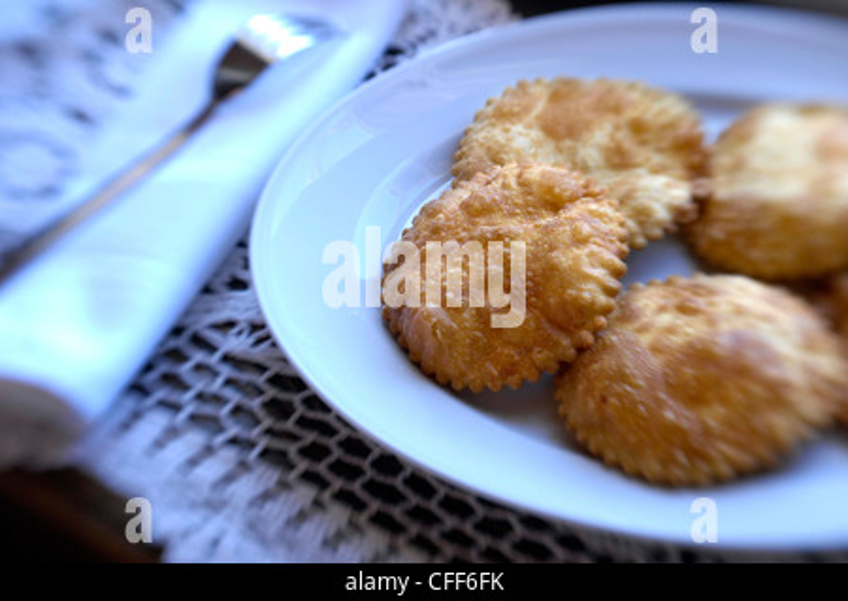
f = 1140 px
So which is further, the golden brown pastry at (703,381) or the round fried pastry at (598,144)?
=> round fried pastry
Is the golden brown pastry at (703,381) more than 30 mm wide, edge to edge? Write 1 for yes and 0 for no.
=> 1
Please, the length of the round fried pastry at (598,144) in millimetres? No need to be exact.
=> 72
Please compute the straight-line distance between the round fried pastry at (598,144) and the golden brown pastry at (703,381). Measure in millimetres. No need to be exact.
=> 98
